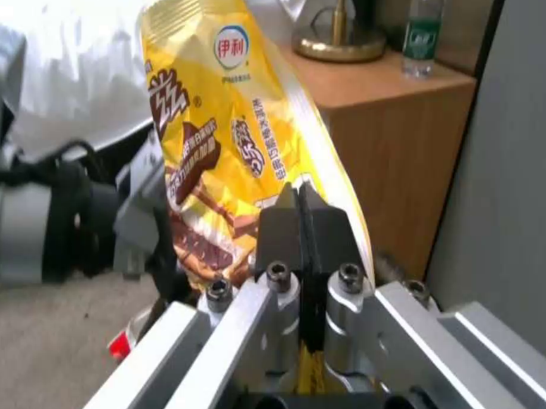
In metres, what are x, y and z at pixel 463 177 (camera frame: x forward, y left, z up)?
(0.582, -0.385, 0.041)

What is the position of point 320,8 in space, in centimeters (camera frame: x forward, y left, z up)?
(75.1, -12.3, 38.4)

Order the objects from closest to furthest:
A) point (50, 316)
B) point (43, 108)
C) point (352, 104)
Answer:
point (352, 104) → point (43, 108) → point (50, 316)

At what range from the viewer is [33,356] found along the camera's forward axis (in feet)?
2.21

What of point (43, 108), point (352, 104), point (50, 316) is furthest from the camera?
point (50, 316)

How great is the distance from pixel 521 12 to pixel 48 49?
82.3cm

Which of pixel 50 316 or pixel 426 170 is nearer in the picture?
pixel 426 170

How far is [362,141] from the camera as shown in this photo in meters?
0.47

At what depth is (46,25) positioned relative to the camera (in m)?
0.56

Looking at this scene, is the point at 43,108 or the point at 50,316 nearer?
the point at 43,108

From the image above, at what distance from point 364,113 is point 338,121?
4.6 centimetres

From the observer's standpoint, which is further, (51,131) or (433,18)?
(51,131)

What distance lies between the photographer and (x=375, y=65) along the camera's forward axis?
0.58 meters

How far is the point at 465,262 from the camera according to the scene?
624 mm

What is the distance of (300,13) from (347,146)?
0.39m

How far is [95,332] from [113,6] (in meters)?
0.57

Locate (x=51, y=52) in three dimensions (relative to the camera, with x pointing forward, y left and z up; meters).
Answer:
(0.566, 0.440, 0.226)

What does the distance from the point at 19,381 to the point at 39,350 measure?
0.197 feet

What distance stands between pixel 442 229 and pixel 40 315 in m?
1.01

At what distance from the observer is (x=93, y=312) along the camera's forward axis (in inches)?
29.64

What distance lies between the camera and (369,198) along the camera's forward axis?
0.53m

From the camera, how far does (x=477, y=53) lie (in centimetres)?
50.6

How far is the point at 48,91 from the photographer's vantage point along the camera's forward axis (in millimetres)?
574
